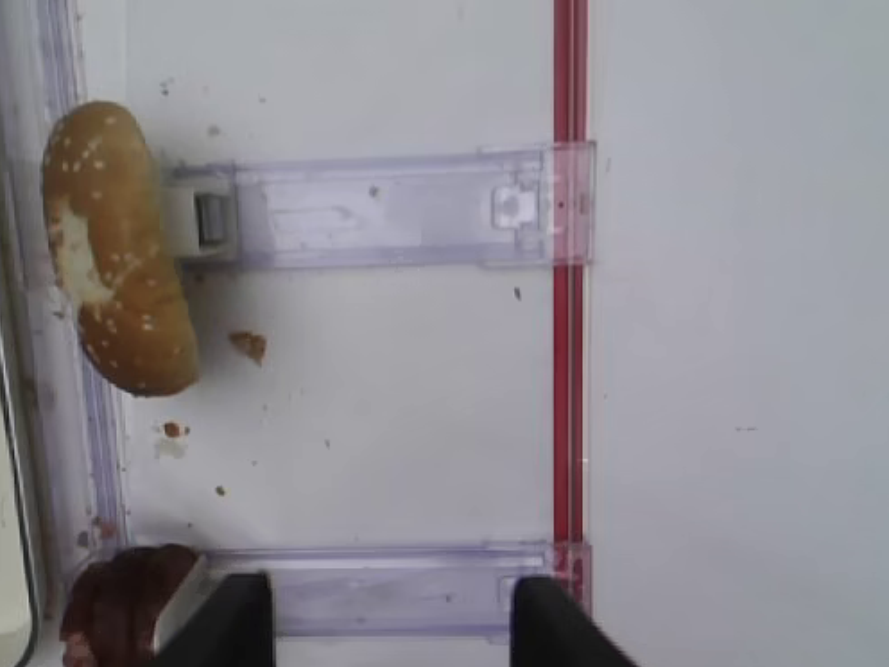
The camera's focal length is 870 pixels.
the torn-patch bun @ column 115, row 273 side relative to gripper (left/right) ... left
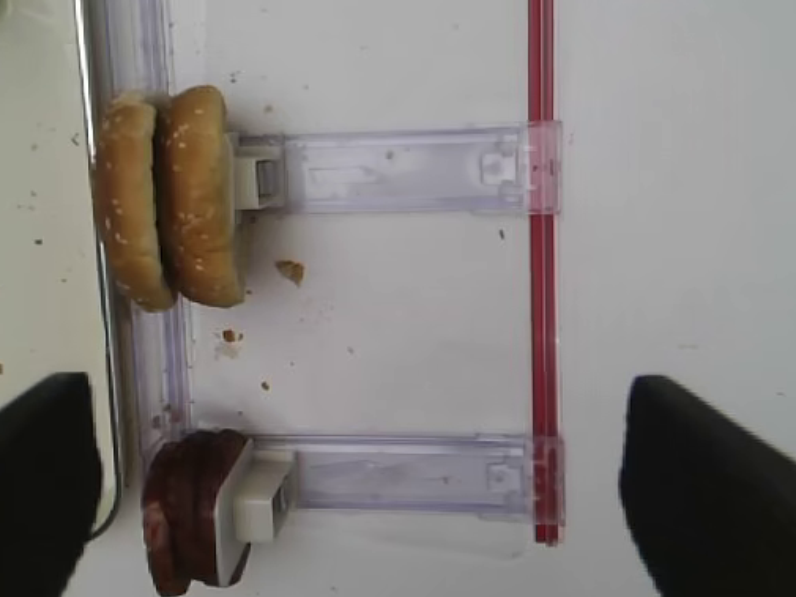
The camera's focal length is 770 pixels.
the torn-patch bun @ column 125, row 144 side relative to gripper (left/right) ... left
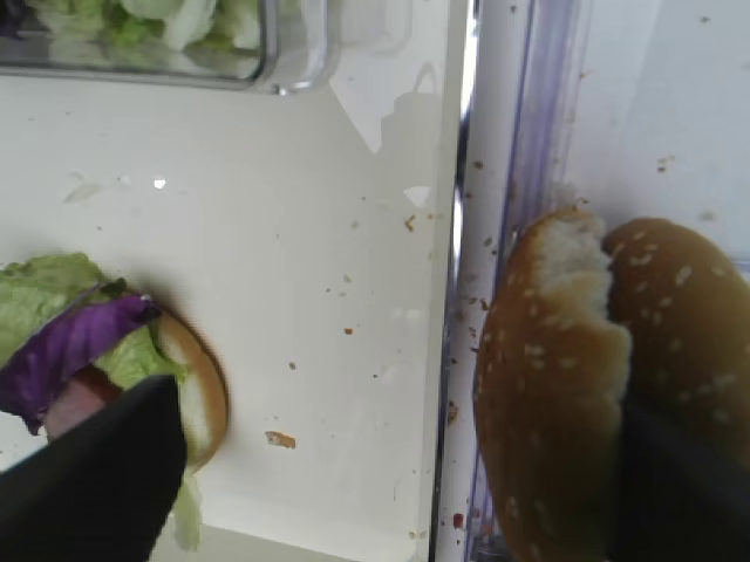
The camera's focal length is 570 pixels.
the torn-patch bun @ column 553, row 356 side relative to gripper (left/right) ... right
